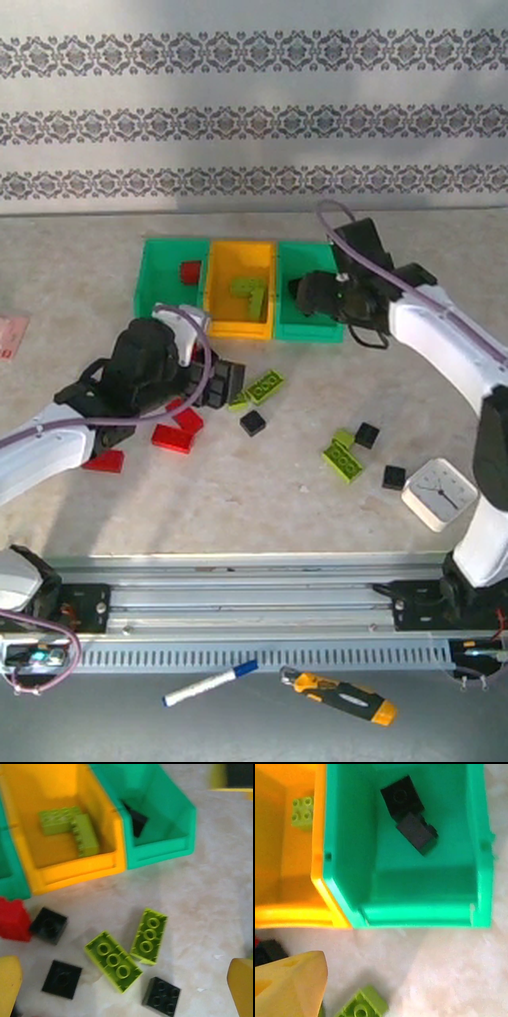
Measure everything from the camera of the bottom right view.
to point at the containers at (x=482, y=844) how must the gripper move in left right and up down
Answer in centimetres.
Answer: 4.1 cm right / 2.0 cm up
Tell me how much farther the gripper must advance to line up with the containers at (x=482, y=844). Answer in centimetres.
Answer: 7.9 cm
